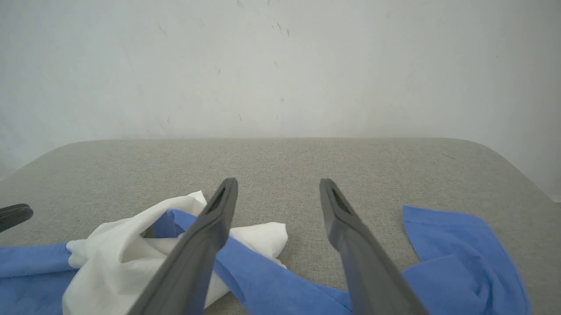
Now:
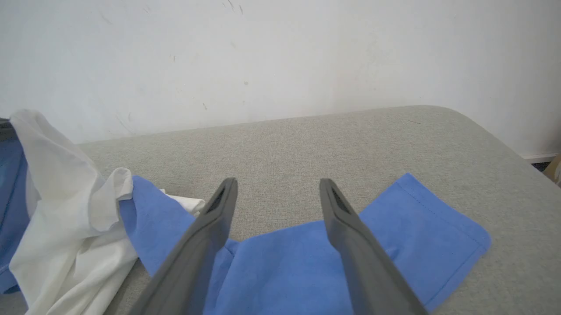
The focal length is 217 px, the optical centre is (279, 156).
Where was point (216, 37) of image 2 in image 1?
[261, 56]
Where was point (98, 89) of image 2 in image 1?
[144, 92]
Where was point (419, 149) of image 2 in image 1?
[454, 185]
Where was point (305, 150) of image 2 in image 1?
[339, 173]
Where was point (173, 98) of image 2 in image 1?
[211, 106]
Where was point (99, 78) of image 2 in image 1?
[147, 81]
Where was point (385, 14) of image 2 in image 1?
[426, 47]
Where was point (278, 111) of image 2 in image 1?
[309, 129]
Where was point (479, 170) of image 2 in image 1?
[513, 214]
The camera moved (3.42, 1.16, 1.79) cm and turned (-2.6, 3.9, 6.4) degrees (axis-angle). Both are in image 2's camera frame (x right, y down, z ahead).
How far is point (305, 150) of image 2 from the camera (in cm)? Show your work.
Match in image 1: (339, 173)
Lens distortion: small
With the camera's turn undone = (339, 173) rotated by (2.6, -3.9, -6.4) degrees = (324, 157)
Parallax in x = 324 − 305 = 19 px
Pixels from centre = 324 − 279 = 45 px
Depth = (focal length × move right − pixels from centre × move ahead) ÷ parallax = (217 × 3.42 − 45 × 1.79) ÷ 19 = (742.14 − 80.55) ÷ 19 = 661.59 ÷ 19 = 34.8 cm
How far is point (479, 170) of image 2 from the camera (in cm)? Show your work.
Match in image 1: (513, 214)
Lens distortion: too large to triangulate
Depth ≈ 27.2 cm
